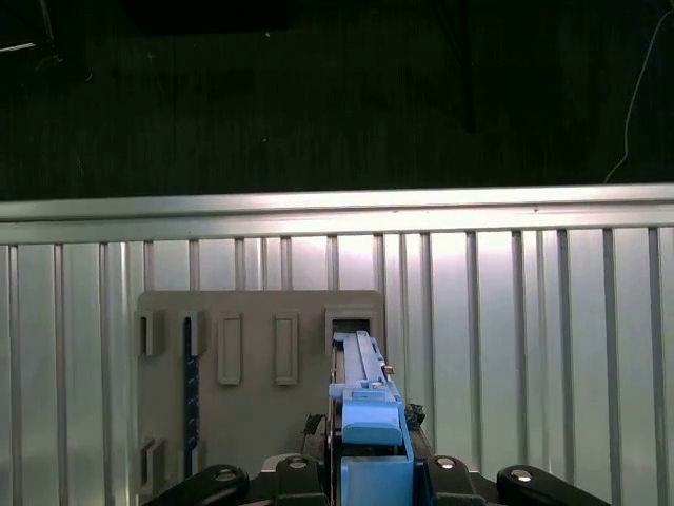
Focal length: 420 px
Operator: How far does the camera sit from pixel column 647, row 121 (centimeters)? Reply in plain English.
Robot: The estimated depth of pixel column 647, row 121 from the camera is 117.8 cm.
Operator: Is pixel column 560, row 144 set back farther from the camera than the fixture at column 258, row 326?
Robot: yep
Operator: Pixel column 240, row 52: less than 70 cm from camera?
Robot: nope
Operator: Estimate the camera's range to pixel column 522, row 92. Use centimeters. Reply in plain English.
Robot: In this image, the depth of pixel column 522, row 92 is roughly 117.2 cm.
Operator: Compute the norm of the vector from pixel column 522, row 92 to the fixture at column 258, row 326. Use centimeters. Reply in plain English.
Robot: The Euclidean distance from pixel column 522, row 92 to the fixture at column 258, row 326 measures 114.4 cm.
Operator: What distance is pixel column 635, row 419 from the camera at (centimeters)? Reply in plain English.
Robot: Pixel column 635, row 419 sits 35.5 cm from the camera.
